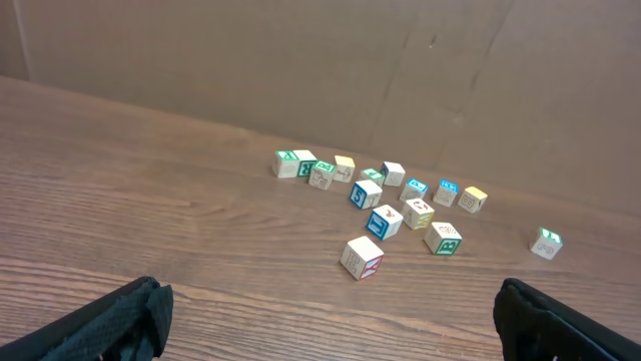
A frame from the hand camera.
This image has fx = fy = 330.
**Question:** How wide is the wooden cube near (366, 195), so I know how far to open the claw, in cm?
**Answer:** Width-wise, the wooden cube near (366, 195) comes in at 4 centimeters.

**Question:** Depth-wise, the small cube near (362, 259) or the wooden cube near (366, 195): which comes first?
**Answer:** For the small cube near (362, 259) versus the wooden cube near (366, 195), closer to the camera is the small cube.

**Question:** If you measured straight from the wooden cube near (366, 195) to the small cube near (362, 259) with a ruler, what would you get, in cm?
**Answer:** A string stretched from the wooden cube near (366, 195) to the small cube near (362, 259) would measure 14 centimeters.

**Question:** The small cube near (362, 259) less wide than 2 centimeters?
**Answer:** Nope

